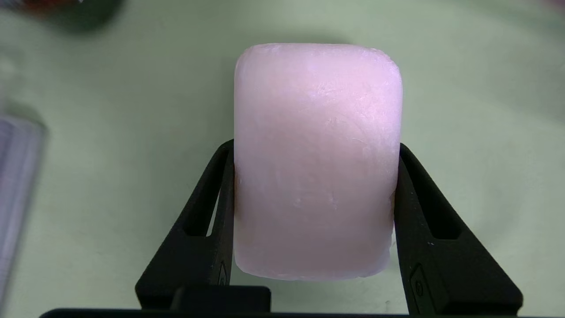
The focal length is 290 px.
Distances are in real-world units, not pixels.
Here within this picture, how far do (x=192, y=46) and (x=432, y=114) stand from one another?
0.134 metres

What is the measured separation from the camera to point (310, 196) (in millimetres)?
109

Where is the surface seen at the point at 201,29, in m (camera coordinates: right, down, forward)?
(-0.043, -0.070, 0.150)

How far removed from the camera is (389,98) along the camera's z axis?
0.108 m

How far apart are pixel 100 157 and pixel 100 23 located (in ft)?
0.225

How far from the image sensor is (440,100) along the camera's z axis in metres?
0.157

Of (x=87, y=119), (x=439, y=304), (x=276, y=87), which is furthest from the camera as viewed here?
(x=87, y=119)

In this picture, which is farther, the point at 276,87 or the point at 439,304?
the point at 276,87

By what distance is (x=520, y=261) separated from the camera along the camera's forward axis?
16.1cm

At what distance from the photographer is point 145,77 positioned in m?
0.148

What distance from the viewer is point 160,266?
0.247 ft

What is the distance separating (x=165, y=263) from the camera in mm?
76

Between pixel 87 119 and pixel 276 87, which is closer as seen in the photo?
pixel 276 87

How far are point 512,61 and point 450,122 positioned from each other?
0.049m

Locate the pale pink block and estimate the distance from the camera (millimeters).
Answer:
(315, 159), 107 millimeters

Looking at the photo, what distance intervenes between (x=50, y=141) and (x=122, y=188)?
4.2 centimetres

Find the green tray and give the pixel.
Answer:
(111, 133)

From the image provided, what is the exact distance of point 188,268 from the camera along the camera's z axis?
75 millimetres

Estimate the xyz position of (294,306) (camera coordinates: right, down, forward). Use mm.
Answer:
(5, 76, 152)
